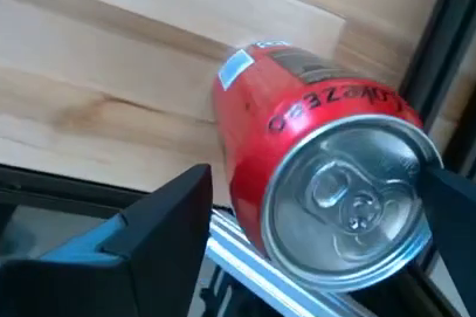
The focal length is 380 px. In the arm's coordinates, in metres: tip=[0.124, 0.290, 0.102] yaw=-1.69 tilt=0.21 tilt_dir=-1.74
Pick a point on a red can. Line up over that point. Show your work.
Red can: pixel (318, 179)
Going straight down, the gripper lands at: (326, 180)
Offset right in the picture ≈ -0.005 m
Offset up in the picture ≈ 0.006 m
Picture right, in the arm's axes = (cos(yaw), sin(yaw)) = (cos(-1.69), sin(-1.69)) = (-0.119, -0.993)
Picture up, in the arm's axes = (-sin(yaw), cos(yaw)) = (0.993, -0.119)
Move = offset right × picture right + offset up × picture up = -0.005 × (-0.119, -0.993) + 0.006 × (0.993, -0.119) = (0.007, 0.004) m
New position = tip + move = (0.124, 0.290) + (0.007, 0.004) = (0.131, 0.294) m
Distance to move = √(0.007² + 0.004²) = 0.008 m
Already lined up (within 0.02 m)? 0.008 < 0.02, so yes
